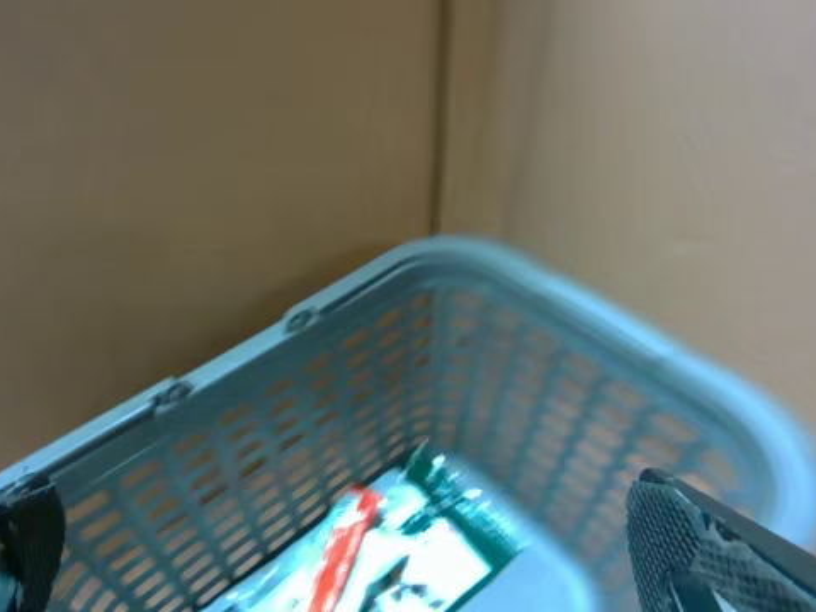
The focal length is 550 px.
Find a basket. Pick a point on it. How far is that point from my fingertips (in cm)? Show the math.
Where the fingertips would meet: pixel (342, 502), depth ≈ 9.5 cm
Basket: pixel (454, 349), depth ≈ 48.9 cm
Ahead = object depth - fingertip depth = 48.9 - 9.5 = 39.4 cm
Right of the fingertips ≈ 9.5 cm
Down from the fingertips ≈ 0.4 cm
Straight-line distance = √(ahead² + right² + down²) = √(39.4² + 9.5² + 0.4²) = 40.5 cm
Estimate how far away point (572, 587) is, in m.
0.481
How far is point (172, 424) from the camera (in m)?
0.360
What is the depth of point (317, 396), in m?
0.439
